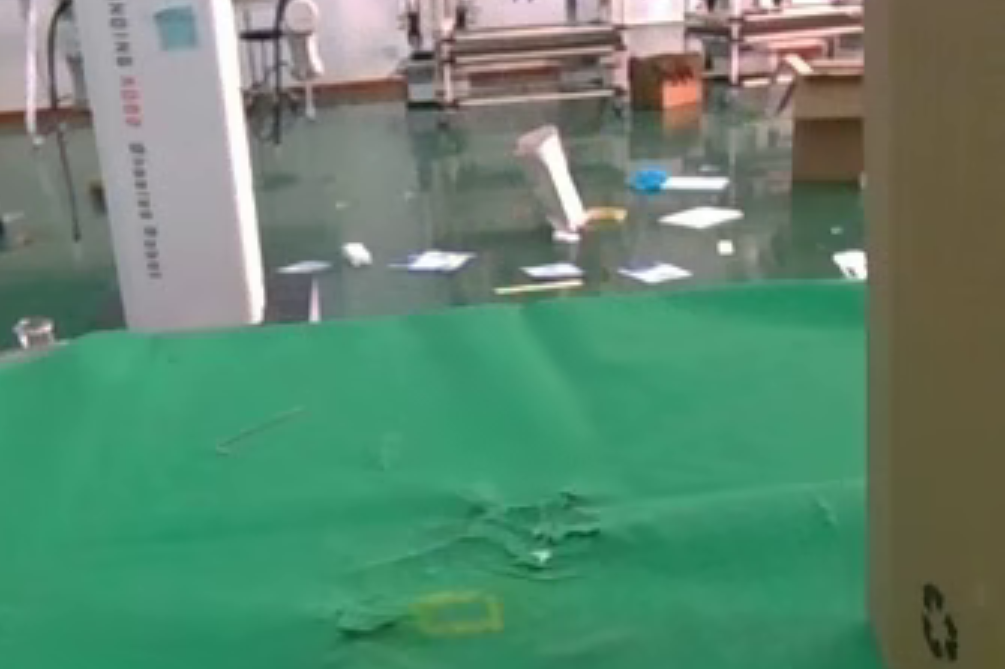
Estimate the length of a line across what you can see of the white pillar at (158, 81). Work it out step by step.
Physical size ≈ 34.5 cm
Edges: (88, 91), (239, 71)
Apparent size = √((239 - 88)² + (91 - 71)²) = 152 px
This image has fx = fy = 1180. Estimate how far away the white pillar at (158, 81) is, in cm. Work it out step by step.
Depth = focal length × physical size / apparent size = 1180 × 34.5 / 152 = 267.8 cm
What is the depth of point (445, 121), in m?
5.511
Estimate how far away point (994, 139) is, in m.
0.300
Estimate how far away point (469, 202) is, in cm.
422.0
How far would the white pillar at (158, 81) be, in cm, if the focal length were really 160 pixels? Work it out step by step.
Depth = focal length × physical size / apparent size = 160 × 34.5 / 152 = 36.3 cm
